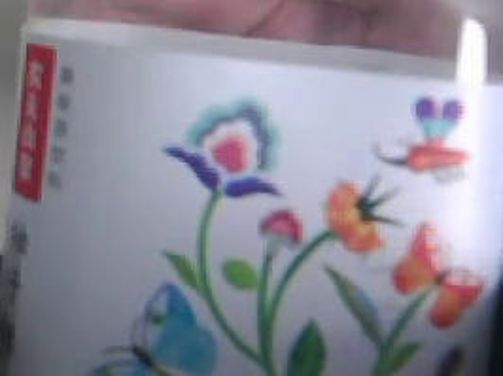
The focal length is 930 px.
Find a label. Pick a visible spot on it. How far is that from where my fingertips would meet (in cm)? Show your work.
Where the fingertips would meet: pixel (236, 315), depth ~ 12.0 cm
Label: pixel (254, 254), depth ~ 8.7 cm
Forward = object depth - fingertip depth = 8.7 - 12.0 = -3.3 cm
Right of the fingertips ~ 0.1 cm
Down from the fingertips ~ -1.5 cm
Distance = sqrt(forward**2 + right**2 + down**2) = sqrt((-3.3)**2 + 0.1**2 + (-1.5)**2) = 3.6 cm
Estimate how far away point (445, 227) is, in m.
0.091
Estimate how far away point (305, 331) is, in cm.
8.8
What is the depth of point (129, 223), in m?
0.088
